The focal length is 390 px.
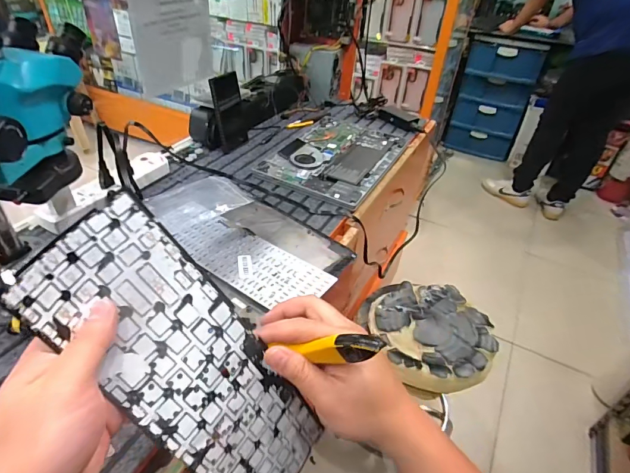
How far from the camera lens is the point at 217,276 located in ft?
1.880

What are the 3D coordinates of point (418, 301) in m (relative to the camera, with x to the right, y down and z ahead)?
(0.264, 0.166, 1.020)

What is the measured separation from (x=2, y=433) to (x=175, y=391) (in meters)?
0.108

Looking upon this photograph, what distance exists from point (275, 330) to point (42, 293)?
0.176m

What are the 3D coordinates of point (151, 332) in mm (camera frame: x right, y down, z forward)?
(-122, 71, 287)

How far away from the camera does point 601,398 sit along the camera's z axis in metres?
1.299

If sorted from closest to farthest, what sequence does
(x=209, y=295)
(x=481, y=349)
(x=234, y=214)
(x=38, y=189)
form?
(x=209, y=295), (x=38, y=189), (x=234, y=214), (x=481, y=349)

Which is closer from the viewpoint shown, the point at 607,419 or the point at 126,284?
the point at 126,284

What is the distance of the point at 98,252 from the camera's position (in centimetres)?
26.7

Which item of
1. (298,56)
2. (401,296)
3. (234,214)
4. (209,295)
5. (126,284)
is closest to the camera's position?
(126,284)

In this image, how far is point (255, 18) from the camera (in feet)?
5.991

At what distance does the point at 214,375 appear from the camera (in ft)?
1.009

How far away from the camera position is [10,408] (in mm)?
210

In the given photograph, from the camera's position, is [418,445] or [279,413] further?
[279,413]

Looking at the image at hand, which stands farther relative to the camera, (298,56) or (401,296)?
(298,56)

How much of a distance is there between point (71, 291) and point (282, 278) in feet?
1.137

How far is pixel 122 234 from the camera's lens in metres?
0.277

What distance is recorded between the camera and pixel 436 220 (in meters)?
2.098

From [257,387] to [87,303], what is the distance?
15.6cm

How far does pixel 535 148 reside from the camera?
7.322 feet

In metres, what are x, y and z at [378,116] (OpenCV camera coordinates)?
(0.181, -0.349, 1.150)

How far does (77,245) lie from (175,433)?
6.11 inches

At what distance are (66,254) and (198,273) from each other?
9.2 centimetres
